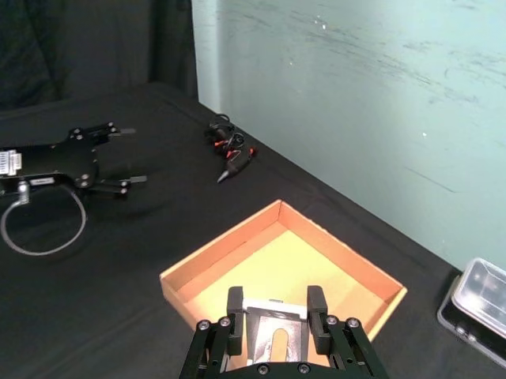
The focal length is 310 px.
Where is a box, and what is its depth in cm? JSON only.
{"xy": [274, 254], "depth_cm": 42.8}
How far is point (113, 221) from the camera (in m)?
0.45
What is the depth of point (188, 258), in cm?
36.2
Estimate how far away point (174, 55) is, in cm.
97.3
